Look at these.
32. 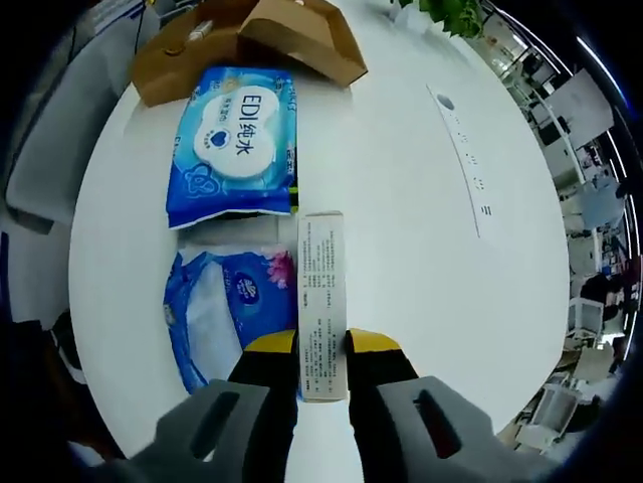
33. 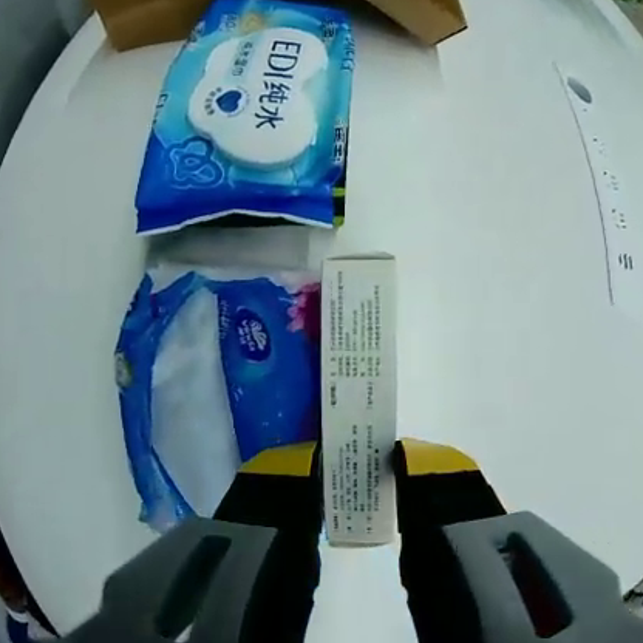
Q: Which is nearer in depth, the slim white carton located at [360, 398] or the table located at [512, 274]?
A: slim white carton
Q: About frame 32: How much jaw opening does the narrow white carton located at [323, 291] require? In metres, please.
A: 0.028
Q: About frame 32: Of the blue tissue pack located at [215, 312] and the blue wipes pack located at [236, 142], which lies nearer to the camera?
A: blue tissue pack
